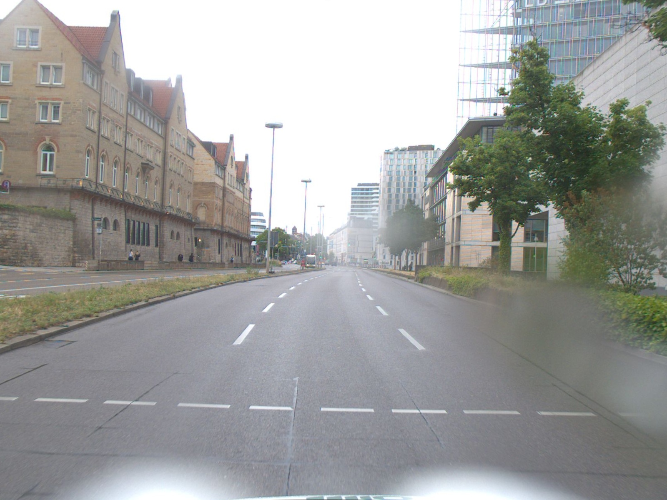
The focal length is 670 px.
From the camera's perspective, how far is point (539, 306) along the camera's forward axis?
15788mm

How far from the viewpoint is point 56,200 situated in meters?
53.5

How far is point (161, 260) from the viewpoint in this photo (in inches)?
3007

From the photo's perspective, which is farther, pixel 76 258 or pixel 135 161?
pixel 135 161

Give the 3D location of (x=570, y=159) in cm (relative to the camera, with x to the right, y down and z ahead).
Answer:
(805, -292, 2296)

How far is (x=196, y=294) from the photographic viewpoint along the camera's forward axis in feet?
76.9

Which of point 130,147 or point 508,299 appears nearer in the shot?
point 508,299

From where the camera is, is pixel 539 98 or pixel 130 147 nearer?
pixel 539 98

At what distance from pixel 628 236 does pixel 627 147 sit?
7.10 metres

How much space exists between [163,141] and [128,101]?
12.7 metres

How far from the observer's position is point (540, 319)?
15.2m

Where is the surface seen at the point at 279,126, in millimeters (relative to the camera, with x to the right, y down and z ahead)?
(-4481, -9677, 55239)

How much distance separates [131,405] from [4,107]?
182ft

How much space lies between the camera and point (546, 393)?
7542 mm

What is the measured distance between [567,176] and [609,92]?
15.1 meters

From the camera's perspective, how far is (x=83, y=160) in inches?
2151

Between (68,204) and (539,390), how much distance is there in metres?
51.7

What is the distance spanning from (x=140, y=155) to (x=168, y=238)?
453 inches

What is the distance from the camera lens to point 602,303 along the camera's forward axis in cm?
1234

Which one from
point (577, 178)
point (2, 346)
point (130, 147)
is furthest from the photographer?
point (130, 147)

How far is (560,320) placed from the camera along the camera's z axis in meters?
13.9

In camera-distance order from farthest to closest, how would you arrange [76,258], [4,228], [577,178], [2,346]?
[76,258], [4,228], [577,178], [2,346]

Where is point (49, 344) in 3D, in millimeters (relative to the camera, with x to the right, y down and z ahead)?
(-4334, 1373, 10239)
